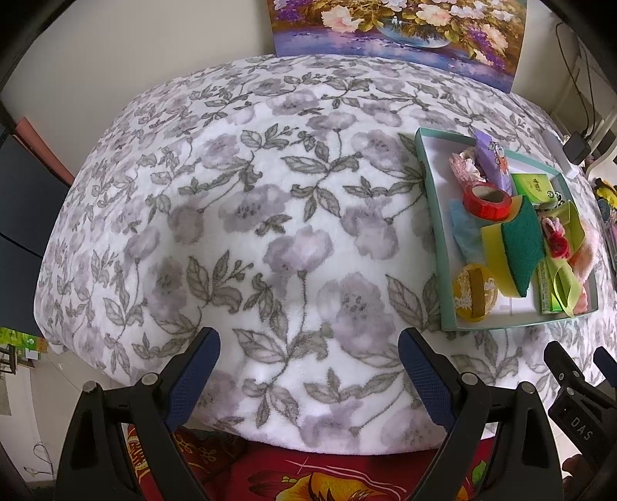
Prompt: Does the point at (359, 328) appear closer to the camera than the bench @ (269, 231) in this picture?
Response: Yes

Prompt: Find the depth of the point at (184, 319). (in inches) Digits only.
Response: 8.4

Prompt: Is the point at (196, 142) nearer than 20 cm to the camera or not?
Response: No

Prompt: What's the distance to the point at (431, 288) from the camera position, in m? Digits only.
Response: 0.200

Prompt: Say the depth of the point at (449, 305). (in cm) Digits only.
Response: 17.0

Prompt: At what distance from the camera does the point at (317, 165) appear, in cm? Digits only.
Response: 25.8

